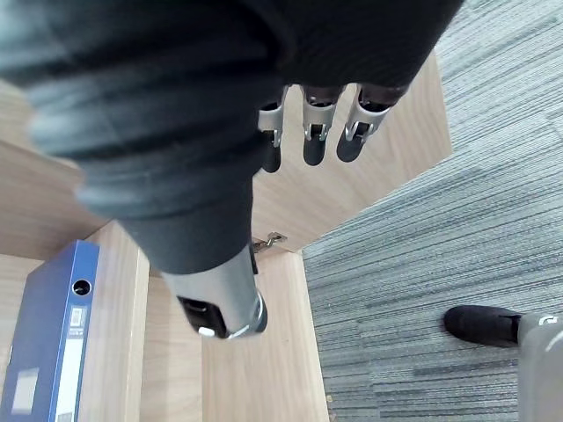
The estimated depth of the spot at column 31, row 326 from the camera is 42.7 centimeters.
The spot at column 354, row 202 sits 58.2 centimeters from the camera.
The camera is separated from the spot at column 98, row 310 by 39.4 centimeters.
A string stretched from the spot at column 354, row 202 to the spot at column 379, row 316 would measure 26.3 centimeters.
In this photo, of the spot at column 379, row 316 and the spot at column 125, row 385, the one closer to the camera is the spot at column 125, row 385.
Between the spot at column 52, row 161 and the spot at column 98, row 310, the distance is 22.2 centimeters.
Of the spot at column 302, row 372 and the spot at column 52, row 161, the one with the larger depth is the spot at column 302, row 372.
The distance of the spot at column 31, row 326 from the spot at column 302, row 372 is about 52.4 centimeters.
